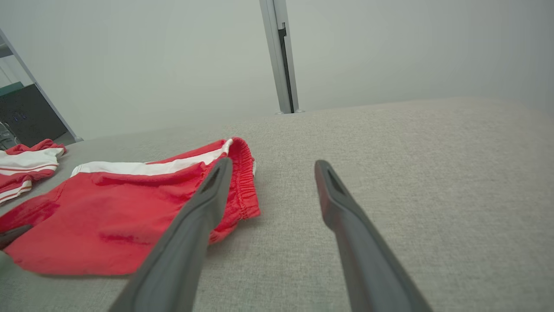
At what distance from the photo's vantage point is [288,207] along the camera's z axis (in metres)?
0.21

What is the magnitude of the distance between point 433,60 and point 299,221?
0.61m

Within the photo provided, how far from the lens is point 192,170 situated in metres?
0.23

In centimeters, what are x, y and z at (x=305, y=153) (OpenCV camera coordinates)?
(3.8, 0.1, 27.4)

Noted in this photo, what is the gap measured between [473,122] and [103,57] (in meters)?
0.99

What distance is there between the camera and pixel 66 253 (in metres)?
0.20

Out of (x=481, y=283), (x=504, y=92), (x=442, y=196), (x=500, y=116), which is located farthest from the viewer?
(x=504, y=92)

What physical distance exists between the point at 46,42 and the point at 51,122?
56.54 inches

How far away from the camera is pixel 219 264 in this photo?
17.4 centimetres

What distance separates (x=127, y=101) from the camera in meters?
0.78

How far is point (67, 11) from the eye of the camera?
0.62 m

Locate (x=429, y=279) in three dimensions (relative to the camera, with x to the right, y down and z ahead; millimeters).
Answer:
(104, 86, 139)

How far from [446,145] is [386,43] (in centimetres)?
42.1

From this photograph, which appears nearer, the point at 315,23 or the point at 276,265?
the point at 276,265

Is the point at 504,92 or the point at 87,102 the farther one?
the point at 87,102

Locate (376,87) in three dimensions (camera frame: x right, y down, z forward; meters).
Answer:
(0.293, -0.191, 0.614)

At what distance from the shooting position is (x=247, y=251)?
17.8 centimetres

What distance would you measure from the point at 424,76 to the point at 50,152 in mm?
907

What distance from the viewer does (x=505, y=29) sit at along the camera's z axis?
47.7cm

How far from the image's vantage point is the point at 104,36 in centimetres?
65.4

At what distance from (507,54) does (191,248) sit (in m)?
0.81

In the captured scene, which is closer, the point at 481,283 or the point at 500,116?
the point at 481,283

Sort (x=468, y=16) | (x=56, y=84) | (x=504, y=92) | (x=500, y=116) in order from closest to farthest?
1. (x=500, y=116)
2. (x=468, y=16)
3. (x=504, y=92)
4. (x=56, y=84)
